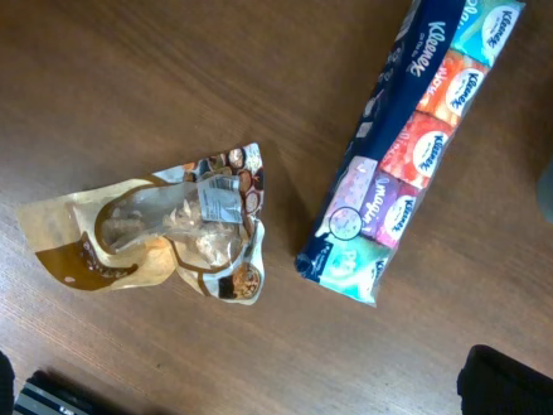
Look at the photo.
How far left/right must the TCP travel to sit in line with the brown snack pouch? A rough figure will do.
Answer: 8cm to the left
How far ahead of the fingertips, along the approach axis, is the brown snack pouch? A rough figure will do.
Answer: about 25cm
